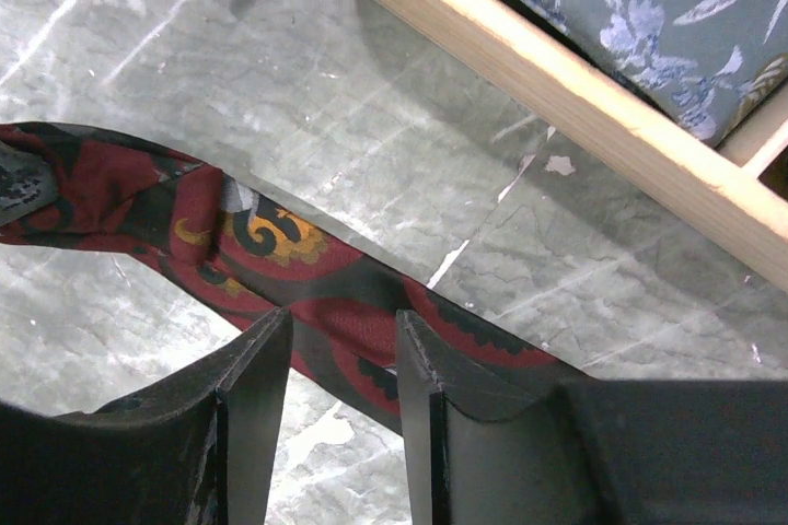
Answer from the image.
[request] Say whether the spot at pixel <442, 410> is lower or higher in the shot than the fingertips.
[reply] lower
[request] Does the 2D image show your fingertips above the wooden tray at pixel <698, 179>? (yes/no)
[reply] no
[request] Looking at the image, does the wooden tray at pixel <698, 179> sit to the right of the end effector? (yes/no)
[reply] yes
